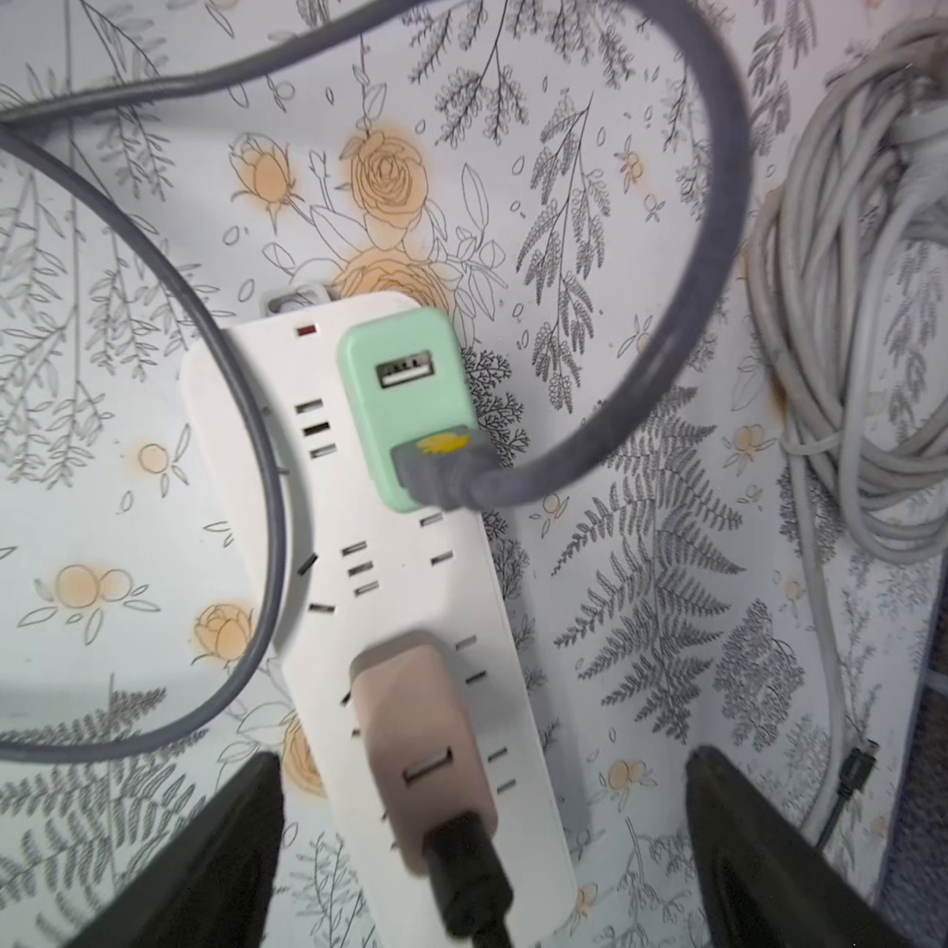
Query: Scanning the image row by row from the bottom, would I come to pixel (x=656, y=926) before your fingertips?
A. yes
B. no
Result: A
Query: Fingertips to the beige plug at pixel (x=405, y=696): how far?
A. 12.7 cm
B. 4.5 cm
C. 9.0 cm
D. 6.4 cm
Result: B
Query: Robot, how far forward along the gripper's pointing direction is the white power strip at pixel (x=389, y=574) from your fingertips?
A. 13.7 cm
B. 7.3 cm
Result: B
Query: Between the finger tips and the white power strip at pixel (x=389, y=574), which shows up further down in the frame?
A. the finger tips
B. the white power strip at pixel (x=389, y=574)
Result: A
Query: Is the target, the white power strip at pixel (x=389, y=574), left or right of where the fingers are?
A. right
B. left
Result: B
